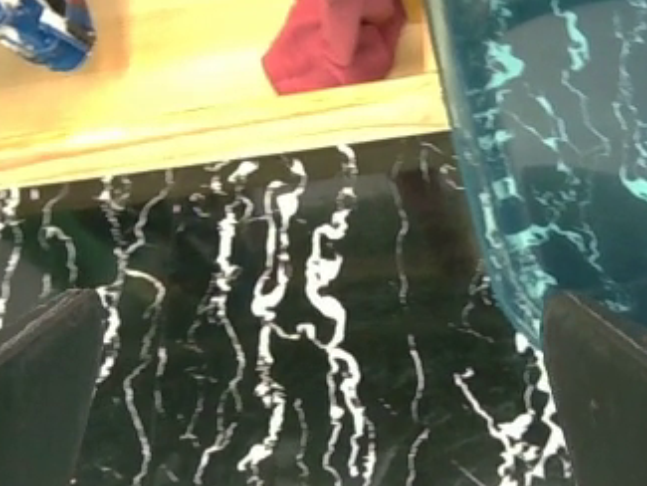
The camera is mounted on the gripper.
1. Now determine: the point at (174, 152) or the point at (634, 297), which is farther from the camera?
the point at (174, 152)
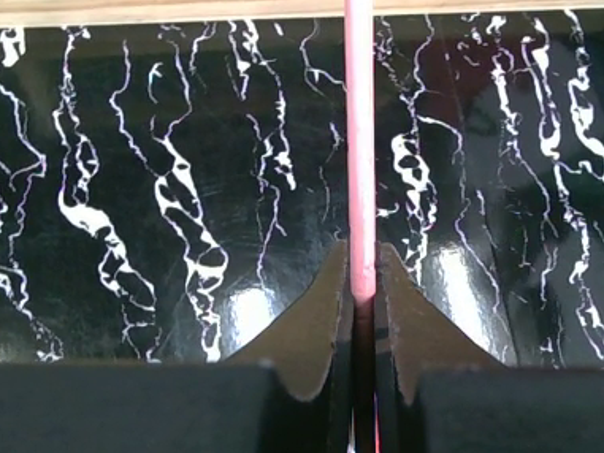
2. Now determine: the point at (275, 339) or the point at (40, 110), which is farther from the camera?
the point at (40, 110)
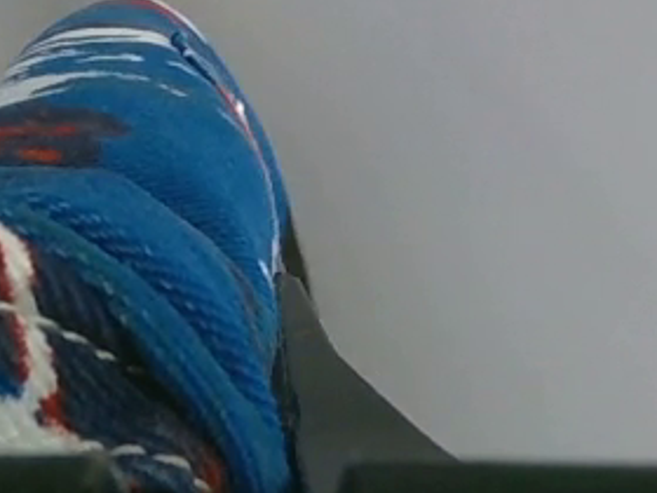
3. Now determine: the point at (355, 407) or the point at (543, 353), which is farther from the camera?
the point at (543, 353)
